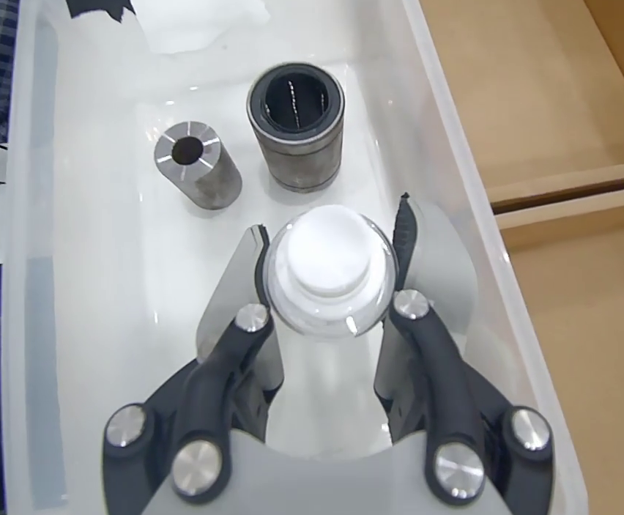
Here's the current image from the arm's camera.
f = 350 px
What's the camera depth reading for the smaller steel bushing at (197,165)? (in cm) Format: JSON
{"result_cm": 19.9}

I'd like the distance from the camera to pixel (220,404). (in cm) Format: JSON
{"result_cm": 7.3}

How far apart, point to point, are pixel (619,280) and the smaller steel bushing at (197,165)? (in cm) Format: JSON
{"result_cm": 28.1}

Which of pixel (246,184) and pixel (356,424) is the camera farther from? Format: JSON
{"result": "pixel (246,184)"}

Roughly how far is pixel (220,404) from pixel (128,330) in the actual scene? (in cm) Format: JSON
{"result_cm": 18.9}

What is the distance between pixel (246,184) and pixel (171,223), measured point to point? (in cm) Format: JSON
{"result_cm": 5.6}

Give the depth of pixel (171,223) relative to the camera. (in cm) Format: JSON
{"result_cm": 24.7}

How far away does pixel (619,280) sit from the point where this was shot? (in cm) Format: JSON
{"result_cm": 21.4}

